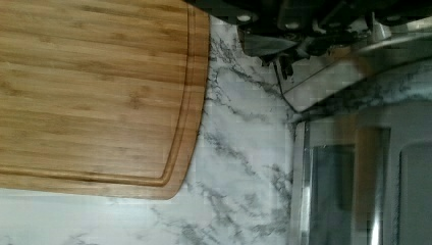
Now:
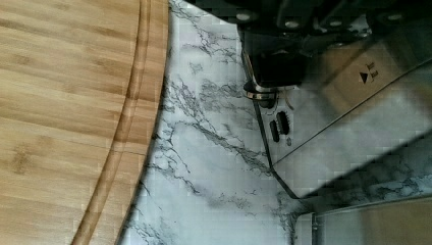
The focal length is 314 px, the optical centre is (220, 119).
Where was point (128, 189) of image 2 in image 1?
[197, 114]
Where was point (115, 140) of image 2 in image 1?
[185, 84]
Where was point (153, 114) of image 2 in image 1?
[205, 66]
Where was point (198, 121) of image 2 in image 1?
[232, 66]
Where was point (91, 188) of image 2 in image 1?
[176, 114]
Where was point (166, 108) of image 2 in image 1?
[211, 59]
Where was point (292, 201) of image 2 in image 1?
[295, 115]
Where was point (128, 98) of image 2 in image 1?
[188, 56]
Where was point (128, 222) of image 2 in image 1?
[198, 131]
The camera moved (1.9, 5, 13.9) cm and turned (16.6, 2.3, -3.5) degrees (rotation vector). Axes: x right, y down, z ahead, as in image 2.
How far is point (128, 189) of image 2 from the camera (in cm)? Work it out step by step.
Same point in image 1: (197, 114)
Lens distortion: small
Without the rotation = (197, 114) rotated by (-16.6, -2.3, 3.5) degrees = (181, 205)
Parallax in x = 181 - 128 = 53 px
Pixels from centre = 181 - 220 = -39 px
Depth = (focal length * move right - pixels from centre * move ahead) / parallax = (314 * 1.9 - (-39) * 13.9) / 53 = (596.6 - (-542.1)) / 53 = 1138.7 / 53 = 21.5 cm
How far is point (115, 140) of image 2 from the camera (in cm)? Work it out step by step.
Same point in image 1: (185, 84)
Lens distortion: small
Without the rotation = (185, 84) rotated by (-16.6, -2.3, 3.5) degrees = (171, 173)
Parallax in x = 171 - 115 = 56 px
Pixels from centre = 171 - 220 = -49 px
Depth = (focal length * move right - pixels from centre * move ahead) / parallax = (314 * 1.9 - (-49) * 13.9) / 56 = (596.6 - (-681.1)) / 56 = 1277.7 / 56 = 22.8 cm
